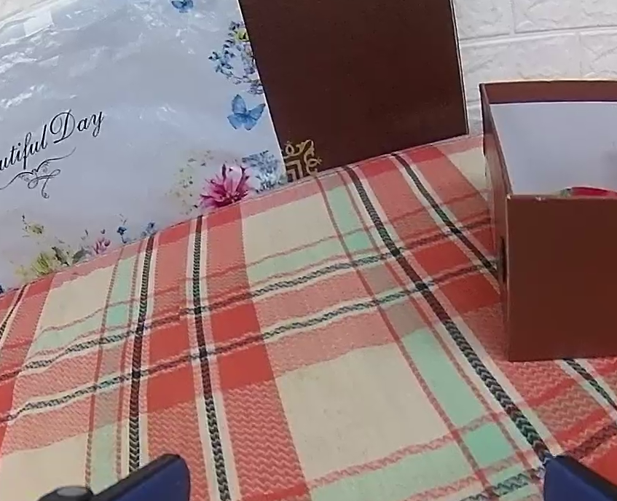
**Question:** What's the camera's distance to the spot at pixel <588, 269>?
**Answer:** 23.4 cm

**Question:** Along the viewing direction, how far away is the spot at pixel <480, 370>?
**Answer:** 27.9 cm

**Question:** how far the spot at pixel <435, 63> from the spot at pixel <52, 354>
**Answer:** 44.8 cm

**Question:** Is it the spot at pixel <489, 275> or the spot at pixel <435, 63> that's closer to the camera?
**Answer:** The spot at pixel <489, 275>

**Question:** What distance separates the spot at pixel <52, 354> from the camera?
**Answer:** 38.4 cm

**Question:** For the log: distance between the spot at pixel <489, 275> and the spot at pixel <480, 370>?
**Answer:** 8.9 cm

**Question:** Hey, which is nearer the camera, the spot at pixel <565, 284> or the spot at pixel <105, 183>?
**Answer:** The spot at pixel <565, 284>

